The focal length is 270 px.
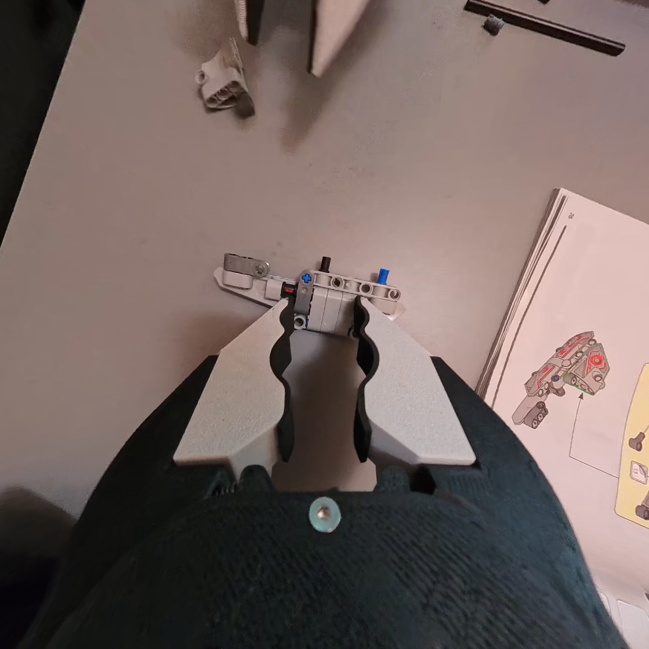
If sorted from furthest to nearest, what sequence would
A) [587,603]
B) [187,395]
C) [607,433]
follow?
[607,433], [187,395], [587,603]

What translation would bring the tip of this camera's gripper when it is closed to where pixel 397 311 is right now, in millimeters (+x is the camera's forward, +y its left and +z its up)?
(2, -41, -7)

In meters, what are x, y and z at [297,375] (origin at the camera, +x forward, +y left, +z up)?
(0.157, 0.016, -0.030)

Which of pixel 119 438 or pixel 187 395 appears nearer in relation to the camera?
pixel 187 395

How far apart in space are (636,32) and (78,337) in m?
0.37

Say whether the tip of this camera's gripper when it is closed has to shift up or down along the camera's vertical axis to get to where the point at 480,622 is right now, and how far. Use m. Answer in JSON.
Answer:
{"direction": "down", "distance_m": 0.057}

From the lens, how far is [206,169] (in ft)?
0.53

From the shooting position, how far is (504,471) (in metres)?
0.06

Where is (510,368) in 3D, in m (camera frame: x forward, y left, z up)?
(0.154, -0.105, -0.025)

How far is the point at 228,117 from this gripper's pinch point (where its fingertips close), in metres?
0.12

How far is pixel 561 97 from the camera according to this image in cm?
16.2

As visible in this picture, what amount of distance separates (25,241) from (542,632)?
0.830 feet

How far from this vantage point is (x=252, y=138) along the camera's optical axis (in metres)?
0.16

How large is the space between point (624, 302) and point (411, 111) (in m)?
0.17

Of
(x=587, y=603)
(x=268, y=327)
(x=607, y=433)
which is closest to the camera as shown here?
(x=587, y=603)

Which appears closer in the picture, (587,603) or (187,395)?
(587,603)

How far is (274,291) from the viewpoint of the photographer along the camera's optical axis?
147mm

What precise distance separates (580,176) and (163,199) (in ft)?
0.81

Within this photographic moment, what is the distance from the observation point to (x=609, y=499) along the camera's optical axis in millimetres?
144

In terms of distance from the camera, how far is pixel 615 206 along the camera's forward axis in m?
0.16

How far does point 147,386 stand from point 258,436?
12.4cm

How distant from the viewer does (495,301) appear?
6.28 inches

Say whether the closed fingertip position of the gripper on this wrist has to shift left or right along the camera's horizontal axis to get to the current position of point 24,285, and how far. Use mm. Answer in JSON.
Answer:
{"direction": "left", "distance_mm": 173}

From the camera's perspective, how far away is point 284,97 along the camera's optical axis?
161 mm

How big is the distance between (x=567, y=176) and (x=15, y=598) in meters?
0.39

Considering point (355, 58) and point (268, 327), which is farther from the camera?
point (355, 58)

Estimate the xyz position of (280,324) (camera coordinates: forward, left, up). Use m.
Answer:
(0.109, 0.018, 0.000)
